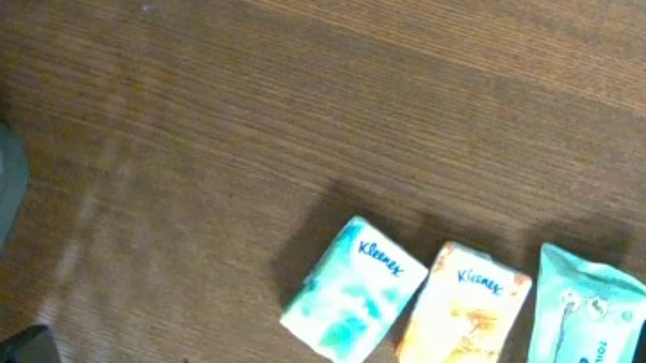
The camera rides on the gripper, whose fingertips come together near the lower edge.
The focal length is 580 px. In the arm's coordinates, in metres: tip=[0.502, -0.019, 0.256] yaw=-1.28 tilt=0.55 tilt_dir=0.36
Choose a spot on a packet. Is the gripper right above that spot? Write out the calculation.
Packet: pixel (363, 281)
Spot straight below the gripper: (368, 249)
Error right in the picture ≈ -0.003 m
Error up in the picture ≈ -0.018 m
Picture right, in the arm's axes = (cos(yaw), sin(yaw)) = (cos(-1.28), sin(-1.28)) = (0.287, -0.958)
Picture up, in the arm's axes = (-sin(yaw), cos(yaw)) = (0.958, 0.287)
Move = error right × picture right + error up × picture up = -0.003 × (0.287, -0.958) + (-0.018) × (0.958, 0.287) = (-0.018, -0.002) m
Goal = tip + move = (0.502, -0.019) + (-0.018, -0.002) = (0.484, -0.021) m
Length of the move = √((-0.018)² + (-0.002)²) = 0.018 m
Lined up (within 0.02 m)? 0.018 < 0.02, so yes
